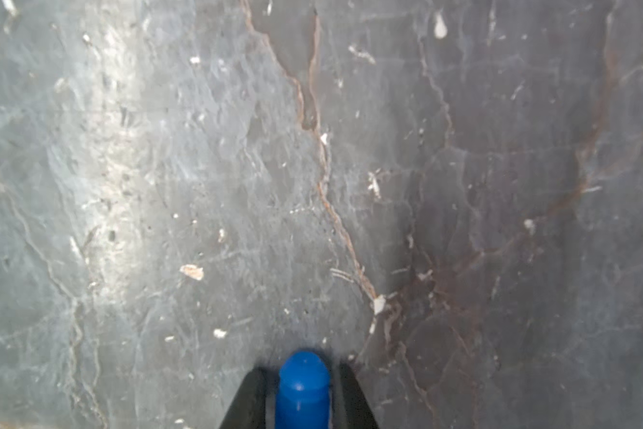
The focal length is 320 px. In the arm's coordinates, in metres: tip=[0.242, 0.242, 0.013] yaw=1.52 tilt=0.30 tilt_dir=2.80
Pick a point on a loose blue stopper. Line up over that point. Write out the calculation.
Loose blue stopper: at (302, 407)
Where the gripper would land: (296, 396)
Offset right in the image ≈ 0.001 m
Offset up in the image ≈ 0.002 m
Image right, in the arm's axes = (cos(yaw), sin(yaw)) = (cos(1.52), sin(1.52)) = (0.051, 0.999)
Image up, in the arm's axes = (-sin(yaw), cos(yaw)) = (-0.999, 0.051)
Move = offset right · image right + offset up · image up = 0.001 · (0.051, 0.999) + 0.002 · (-0.999, 0.051) = (-0.002, 0.001) m
New position = tip + move = (0.242, 0.242) + (-0.002, 0.001) = (0.240, 0.243) m
Length of the move = √((-0.002)² + 0.001²) = 0.002 m
Lined up before the move (within 0.02 m)? 0.002 < 0.02, so yes
